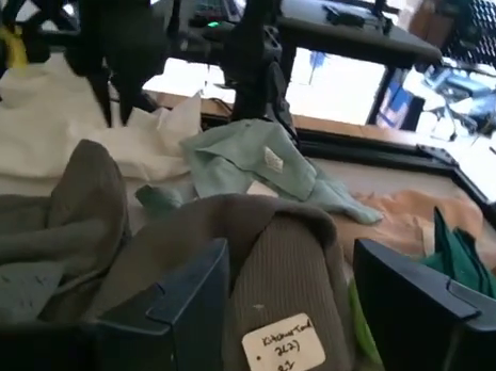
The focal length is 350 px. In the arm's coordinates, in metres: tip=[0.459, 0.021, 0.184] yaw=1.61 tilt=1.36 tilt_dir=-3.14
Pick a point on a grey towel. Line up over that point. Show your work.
Grey towel: at (266, 267)
Spot straight below the gripper: below the image
Offset right in the image ≈ 0.013 m
Offset up in the image ≈ 0.104 m
Image right, in the arm's axes = (cos(yaw), sin(yaw)) = (cos(1.61), sin(1.61)) = (-0.039, 0.999)
Image up, in the arm's axes = (-sin(yaw), cos(yaw)) = (-0.999, -0.039)
Move = offset right × image right + offset up × image up = 0.013 × (-0.039, 0.999) + 0.104 × (-0.999, -0.039) = (-0.104, 0.009) m
Target = tip + move = (0.459, 0.021) + (-0.104, 0.009) = (0.355, 0.030) m
Distance to move = √((-0.104)² + 0.009²) = 0.104 m
Lined up to begin with (within 0.02 m)? 0.104 ≥ 0.02, so no
